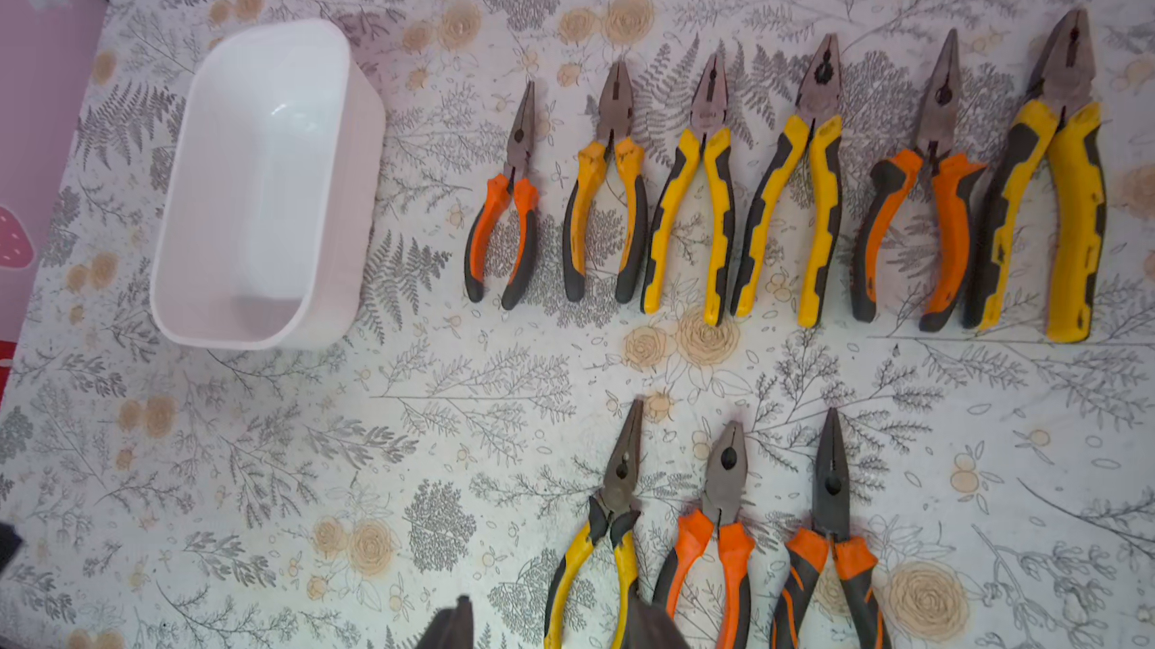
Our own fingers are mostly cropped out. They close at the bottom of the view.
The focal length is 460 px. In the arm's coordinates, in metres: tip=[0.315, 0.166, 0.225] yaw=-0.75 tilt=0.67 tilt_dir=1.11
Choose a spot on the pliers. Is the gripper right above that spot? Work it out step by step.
Pliers: at (818, 101)
Going straight down, the gripper lands at: (618, 520)
Gap right in the image ≈ 0.133 m
Gap up in the image ≈ 0.248 m
Image right, in the arm's axes = (cos(yaw), sin(yaw)) = (cos(-0.75), sin(-0.75)) = (0.732, -0.682)
Image up, in the arm's axes = (-sin(yaw), cos(yaw)) = (0.682, 0.732)
Move = gap right × image right + gap up × image up = 0.133 × (0.732, -0.682) + 0.248 × (0.682, 0.732) = (0.266, 0.091) m
Goal = tip + move = (0.315, 0.166) + (0.266, 0.091) = (0.581, 0.257) m
Length of the move = √(0.266² + 0.091²) = 0.281 m
Lined up (within 0.02 m)? 0.281 ≥ 0.02, so no
